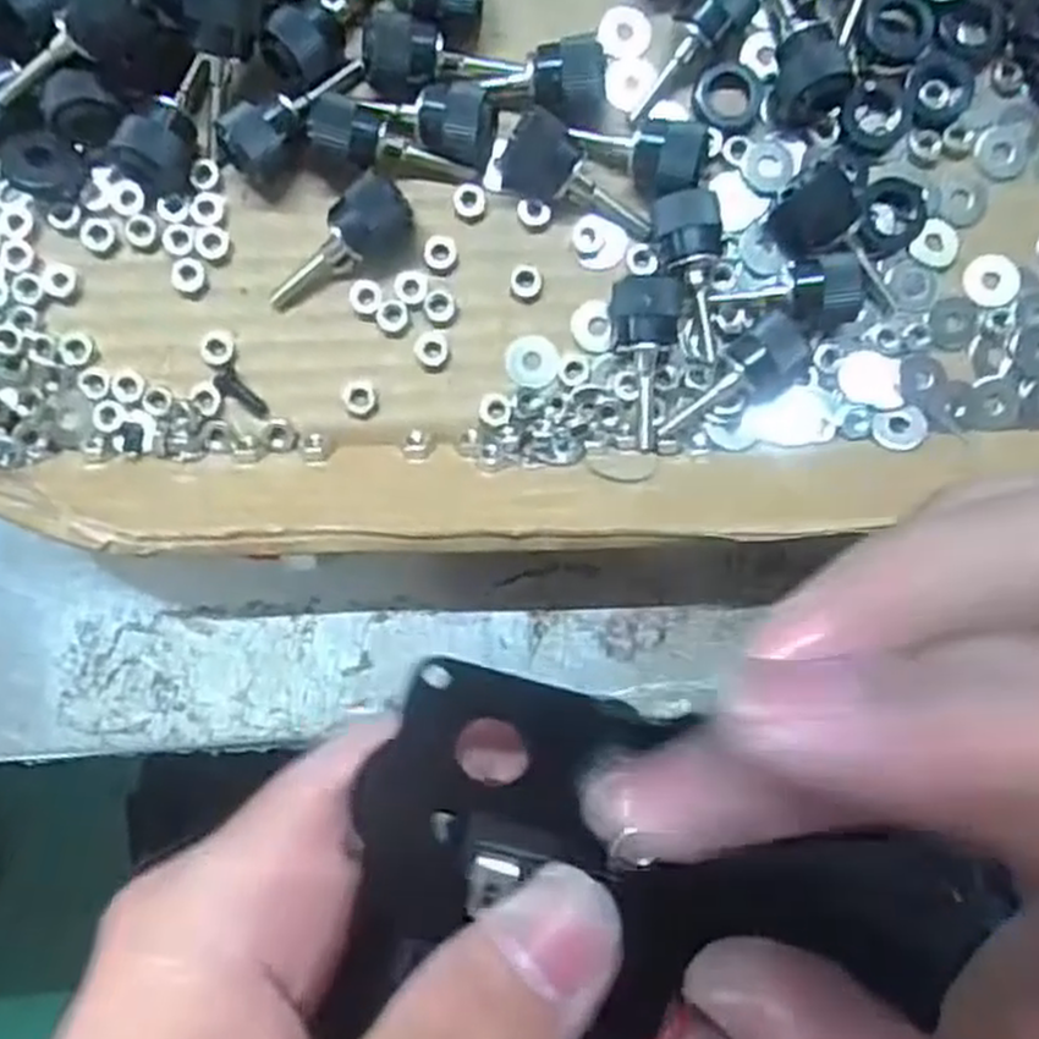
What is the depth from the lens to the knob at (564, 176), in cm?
20.7
